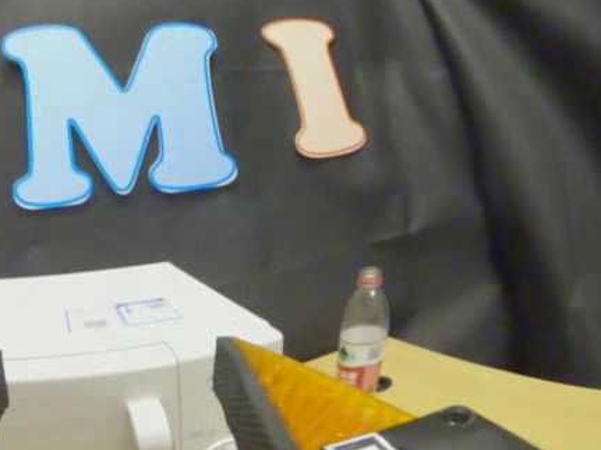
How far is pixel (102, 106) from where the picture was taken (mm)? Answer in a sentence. In camera coordinates, pixel (102, 106) has a depth of 590 millimetres.
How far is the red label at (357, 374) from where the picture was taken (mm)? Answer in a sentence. In camera coordinates, the red label at (357, 374) has a depth of 563 millimetres.
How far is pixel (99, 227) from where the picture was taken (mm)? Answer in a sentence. In camera coordinates, pixel (99, 227) has a depth of 594 millimetres.
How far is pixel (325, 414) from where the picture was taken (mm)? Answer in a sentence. In camera coordinates, pixel (325, 414) has a depth of 113 millimetres.
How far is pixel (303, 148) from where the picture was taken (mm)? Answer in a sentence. In camera coordinates, pixel (303, 148) has a depth of 794 millimetres.
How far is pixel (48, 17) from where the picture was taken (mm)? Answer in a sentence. In camera coordinates, pixel (48, 17) has a depth of 536 millimetres.
